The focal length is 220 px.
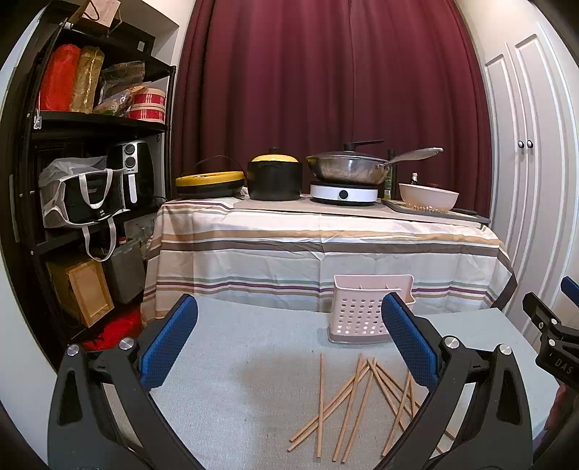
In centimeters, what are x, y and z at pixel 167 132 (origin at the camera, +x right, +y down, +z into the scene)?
(-61.6, -51.2, 91.9)

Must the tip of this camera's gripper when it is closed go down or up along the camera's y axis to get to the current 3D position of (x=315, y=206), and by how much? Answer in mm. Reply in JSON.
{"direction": "up", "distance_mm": 122}

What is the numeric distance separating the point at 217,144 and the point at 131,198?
0.577 metres

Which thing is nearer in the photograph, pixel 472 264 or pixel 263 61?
pixel 472 264

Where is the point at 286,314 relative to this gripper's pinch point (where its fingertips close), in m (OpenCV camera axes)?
(-0.008, 0.176, 0.426)

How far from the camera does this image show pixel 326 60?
0.919m

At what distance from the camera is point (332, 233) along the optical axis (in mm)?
618

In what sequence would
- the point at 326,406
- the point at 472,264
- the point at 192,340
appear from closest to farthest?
the point at 326,406 < the point at 192,340 < the point at 472,264

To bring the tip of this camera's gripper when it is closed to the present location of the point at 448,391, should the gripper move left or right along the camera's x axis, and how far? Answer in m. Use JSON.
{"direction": "right", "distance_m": 0.050}

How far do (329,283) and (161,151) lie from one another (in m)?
0.998

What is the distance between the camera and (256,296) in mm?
709

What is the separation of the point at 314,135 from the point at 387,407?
1116 millimetres

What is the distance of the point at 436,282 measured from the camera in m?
0.582

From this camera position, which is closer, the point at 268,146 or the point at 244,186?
the point at 244,186

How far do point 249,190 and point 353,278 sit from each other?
537 mm

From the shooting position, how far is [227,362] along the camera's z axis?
0.386 m

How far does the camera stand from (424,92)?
839 millimetres

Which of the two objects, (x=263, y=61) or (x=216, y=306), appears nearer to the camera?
(x=216, y=306)

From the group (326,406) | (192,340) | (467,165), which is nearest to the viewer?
(326,406)

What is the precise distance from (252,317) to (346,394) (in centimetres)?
31.0

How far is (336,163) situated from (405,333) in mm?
660

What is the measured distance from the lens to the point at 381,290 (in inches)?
15.93

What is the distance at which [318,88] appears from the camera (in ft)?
3.181

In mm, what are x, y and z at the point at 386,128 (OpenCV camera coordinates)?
(492, -533, 965)

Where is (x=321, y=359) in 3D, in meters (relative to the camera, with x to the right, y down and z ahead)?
(0.065, 0.258, 0.405)

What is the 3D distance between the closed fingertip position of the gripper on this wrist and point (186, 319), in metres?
0.062

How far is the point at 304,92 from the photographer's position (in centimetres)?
98.3
